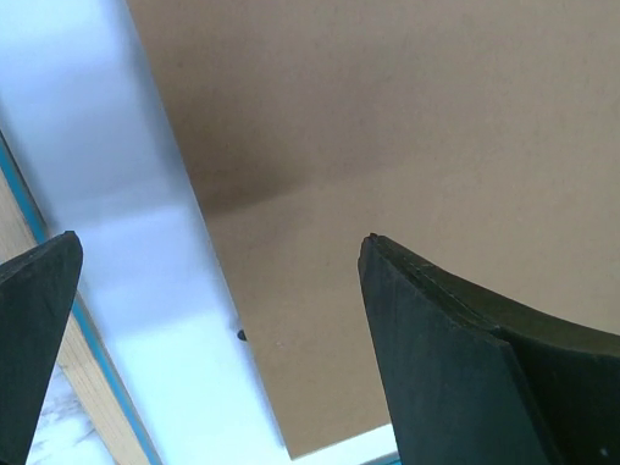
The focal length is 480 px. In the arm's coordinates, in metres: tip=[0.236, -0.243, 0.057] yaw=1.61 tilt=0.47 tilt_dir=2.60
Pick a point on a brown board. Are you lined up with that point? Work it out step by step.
Brown board: pixel (398, 65)
Where the gripper would land: (200, 196)
Gap right in the image ≈ 0.072 m
Gap up in the image ≈ 0.046 m
Image right, in the arm's axes = (cos(yaw), sin(yaw)) = (cos(1.61), sin(1.61)) = (-0.039, 0.999)
Image up, in the arm's axes = (-sin(yaw), cos(yaw)) = (-0.999, -0.039)
Move = gap right × image right + gap up × image up = 0.072 × (-0.039, 0.999) + 0.046 × (-0.999, -0.039) = (-0.049, 0.070) m
Target = tip + move = (0.236, -0.243) + (-0.049, 0.070) = (0.187, -0.173) m
Length of the move = √((-0.049)² + 0.070²) = 0.085 m
Lined up (within 0.02 m)? 0.085 ≥ 0.02, so no
